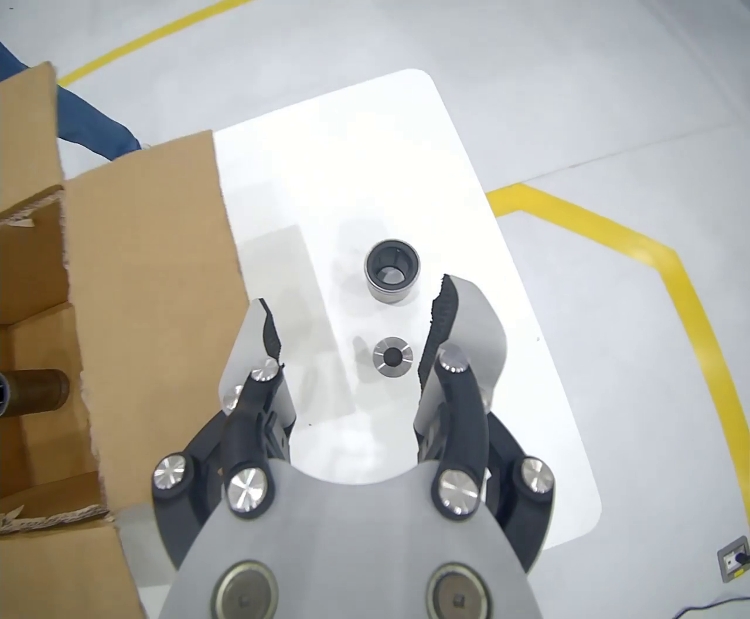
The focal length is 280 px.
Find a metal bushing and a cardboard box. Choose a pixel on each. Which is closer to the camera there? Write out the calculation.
Metal bushing: at (391, 263), depth ~ 30.7 cm
Cardboard box: at (123, 289), depth ~ 17.3 cm
Comparison: 17.3 < 30.7
Answer: cardboard box
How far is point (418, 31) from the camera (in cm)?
112.4
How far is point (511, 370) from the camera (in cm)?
29.7
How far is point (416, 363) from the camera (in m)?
0.308
